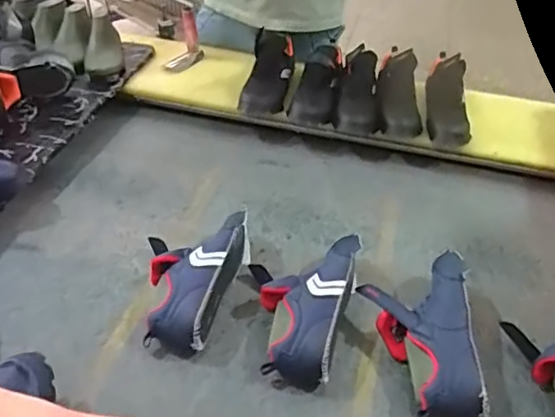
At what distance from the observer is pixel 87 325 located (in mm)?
798

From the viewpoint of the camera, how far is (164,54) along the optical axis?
1.338 metres

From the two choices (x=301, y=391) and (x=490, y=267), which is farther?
(x=490, y=267)

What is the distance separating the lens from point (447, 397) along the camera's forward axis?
2.231 ft

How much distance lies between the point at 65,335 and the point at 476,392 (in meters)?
0.566

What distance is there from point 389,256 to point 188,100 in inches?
22.59

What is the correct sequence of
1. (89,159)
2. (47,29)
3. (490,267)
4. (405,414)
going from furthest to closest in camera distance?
(47,29) > (89,159) > (490,267) > (405,414)

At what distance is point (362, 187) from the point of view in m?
1.083

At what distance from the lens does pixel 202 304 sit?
755 mm

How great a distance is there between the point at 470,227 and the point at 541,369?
326mm

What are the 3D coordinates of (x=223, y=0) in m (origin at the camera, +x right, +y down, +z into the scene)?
(-0.129, -0.497, 1.299)

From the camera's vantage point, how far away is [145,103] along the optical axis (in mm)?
1238

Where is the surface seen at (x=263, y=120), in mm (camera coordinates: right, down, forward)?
(-30, -191, 1179)

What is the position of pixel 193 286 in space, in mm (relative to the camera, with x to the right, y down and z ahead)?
(-121, 111, 780)

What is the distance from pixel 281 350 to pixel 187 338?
13.1 centimetres

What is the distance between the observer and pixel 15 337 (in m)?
0.775

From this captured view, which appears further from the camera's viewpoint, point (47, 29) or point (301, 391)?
point (47, 29)

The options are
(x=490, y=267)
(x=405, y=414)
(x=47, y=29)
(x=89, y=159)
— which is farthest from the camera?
(x=47, y=29)

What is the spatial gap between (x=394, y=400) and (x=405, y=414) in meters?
0.022

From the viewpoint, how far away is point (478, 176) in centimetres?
112.1

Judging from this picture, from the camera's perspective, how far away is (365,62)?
1.177 meters

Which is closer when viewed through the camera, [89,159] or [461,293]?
[461,293]

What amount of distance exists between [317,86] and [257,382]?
2.305ft
